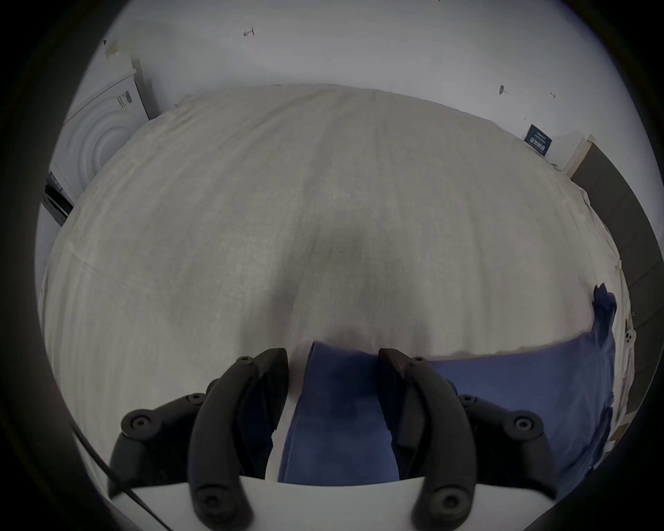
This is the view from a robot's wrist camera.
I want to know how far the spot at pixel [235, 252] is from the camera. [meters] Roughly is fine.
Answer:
The camera is 0.13 meters from the spot at pixel [235, 252].
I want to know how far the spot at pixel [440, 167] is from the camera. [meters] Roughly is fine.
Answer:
The camera is 0.20 meters from the spot at pixel [440, 167].
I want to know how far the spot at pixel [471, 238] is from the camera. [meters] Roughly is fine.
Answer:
The camera is 0.15 meters from the spot at pixel [471, 238].
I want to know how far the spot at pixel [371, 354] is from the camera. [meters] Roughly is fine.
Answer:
The camera is 0.11 meters from the spot at pixel [371, 354].
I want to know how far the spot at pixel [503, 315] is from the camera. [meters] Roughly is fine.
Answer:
The camera is 0.12 meters from the spot at pixel [503, 315].
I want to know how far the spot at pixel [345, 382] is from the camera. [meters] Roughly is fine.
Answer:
The camera is 0.10 meters from the spot at pixel [345, 382].
